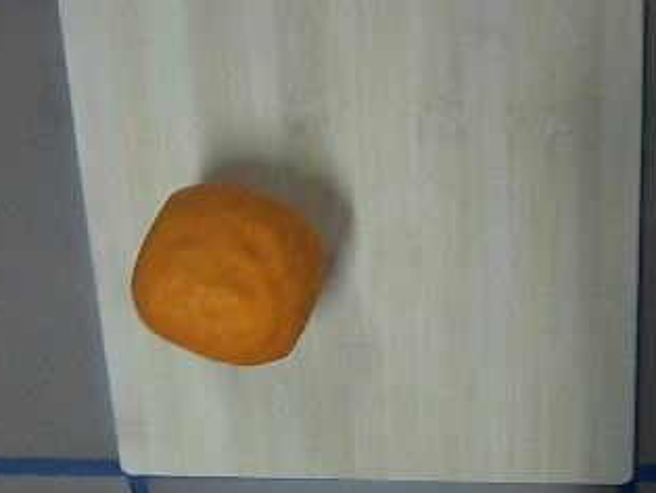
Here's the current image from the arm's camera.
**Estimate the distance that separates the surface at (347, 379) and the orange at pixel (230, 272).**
Around 104 mm.

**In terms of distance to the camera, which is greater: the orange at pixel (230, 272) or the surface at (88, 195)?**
The surface at (88, 195).

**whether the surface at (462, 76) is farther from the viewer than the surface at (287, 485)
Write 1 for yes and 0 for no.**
0

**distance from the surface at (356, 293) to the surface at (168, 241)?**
Around 97 mm.

